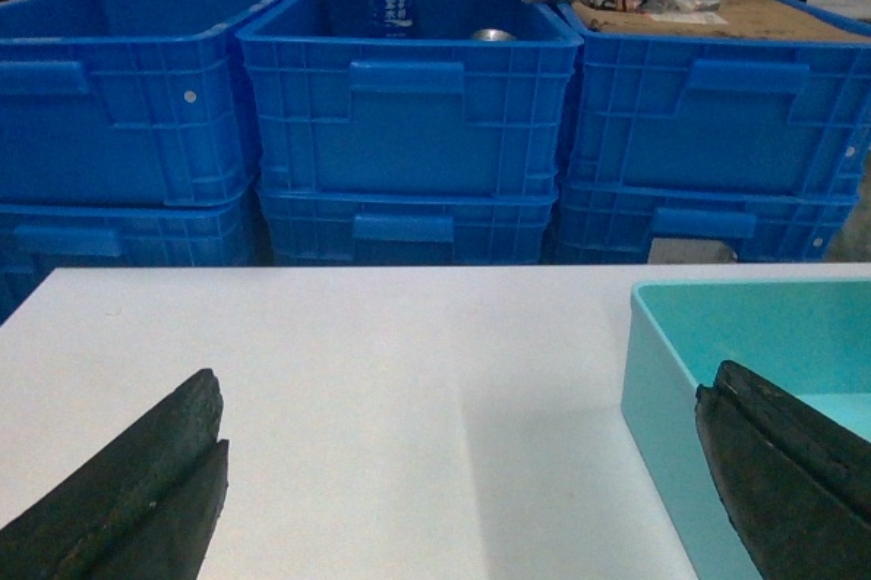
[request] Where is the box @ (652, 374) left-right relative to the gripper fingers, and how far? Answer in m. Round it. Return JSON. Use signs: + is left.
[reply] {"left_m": -0.13}
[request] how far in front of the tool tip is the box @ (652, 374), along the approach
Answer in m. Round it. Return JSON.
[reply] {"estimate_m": 0.19}
